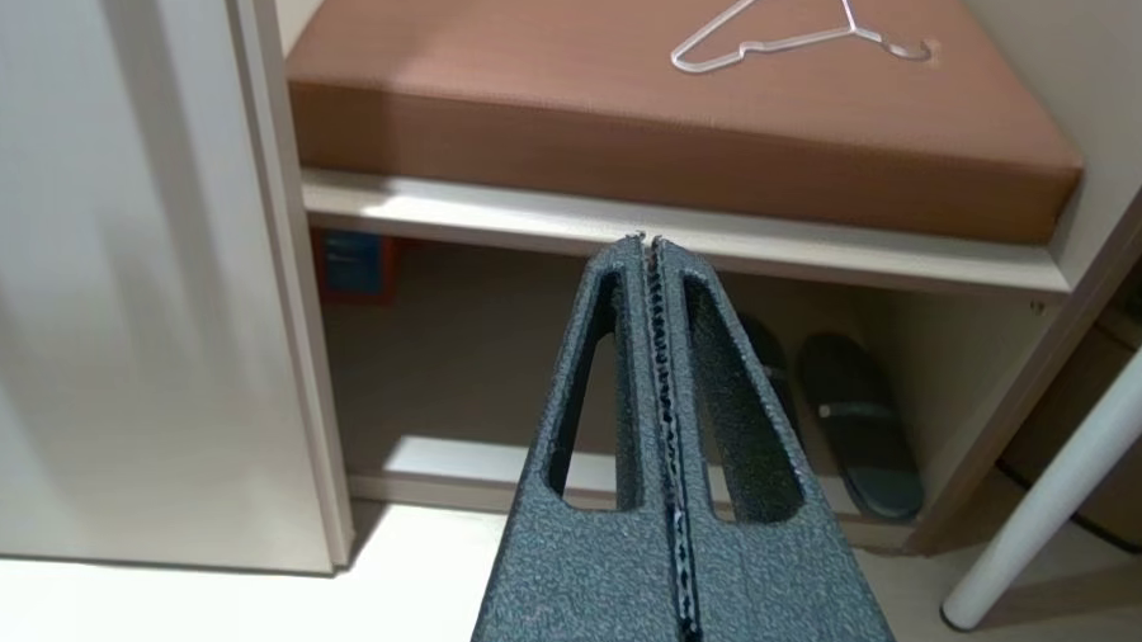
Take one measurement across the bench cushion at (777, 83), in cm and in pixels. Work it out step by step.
Real size ≈ 66.3 cm
Edge pixels: (303, 31), (1050, 113)
Size in pixels = √((1050 - 303)² + (113 - 31)²) = 751 px
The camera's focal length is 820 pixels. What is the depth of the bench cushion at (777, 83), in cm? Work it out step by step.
Distance from the camera = focal length × real size / size in pixels = 820 × 66.3 / 751 = 72.4 cm
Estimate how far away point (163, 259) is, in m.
0.60
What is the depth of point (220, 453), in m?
0.74
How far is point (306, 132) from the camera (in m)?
0.69
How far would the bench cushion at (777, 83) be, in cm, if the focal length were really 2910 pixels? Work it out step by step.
Distance from the camera = focal length × real size / size in pixels = 2910 × 66.3 / 751 = 256.9 cm
